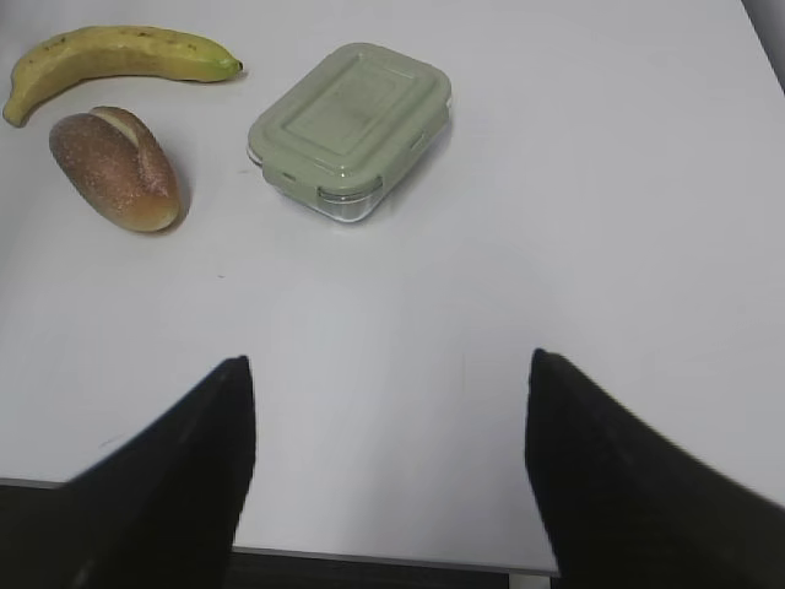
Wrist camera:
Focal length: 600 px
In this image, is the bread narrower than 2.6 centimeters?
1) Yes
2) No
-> 2)
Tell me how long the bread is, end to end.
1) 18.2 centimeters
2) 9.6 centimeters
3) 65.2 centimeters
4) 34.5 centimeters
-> 2)
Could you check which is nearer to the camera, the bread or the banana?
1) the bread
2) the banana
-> 1)
